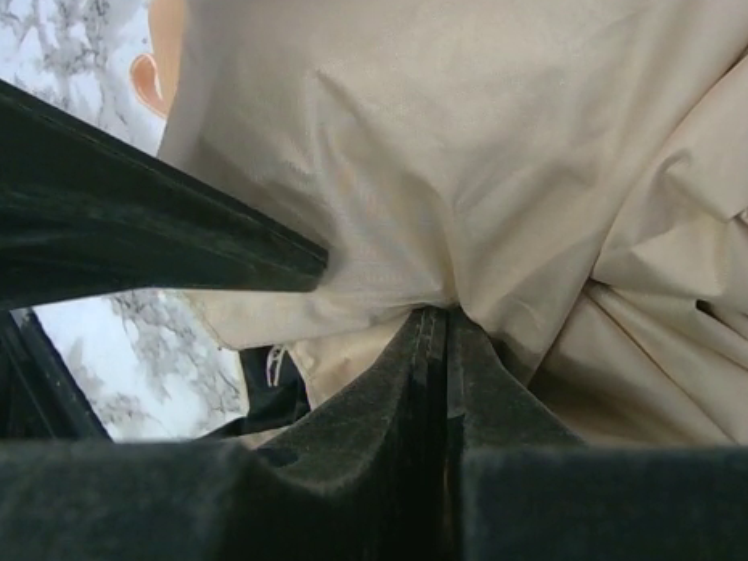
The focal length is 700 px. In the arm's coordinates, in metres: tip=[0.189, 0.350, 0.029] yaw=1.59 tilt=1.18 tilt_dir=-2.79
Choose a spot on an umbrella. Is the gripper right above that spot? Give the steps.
Umbrella: at (560, 89)
Where the gripper would land: (449, 326)
Gap right in the image ≈ 0.052 m
Gap up in the image ≈ 0.028 m
Image right, in the arm's axes = (cos(yaw), sin(yaw)) = (cos(1.59), sin(1.59)) = (-0.019, 1.000)
Image up, in the arm's axes = (-sin(yaw), cos(yaw)) = (-1.000, -0.019)
Move = gap right · image right + gap up · image up = 0.052 · (-0.019, 1.000) + 0.028 · (-1.000, -0.019) = (-0.029, 0.051) m
Goal = tip + move = (0.189, 0.350) + (-0.029, 0.051) = (0.160, 0.401) m
Length of the move = √((-0.029)² + 0.051²) = 0.059 m
Lined up (within 0.02 m)? 0.059 ≥ 0.02, so no
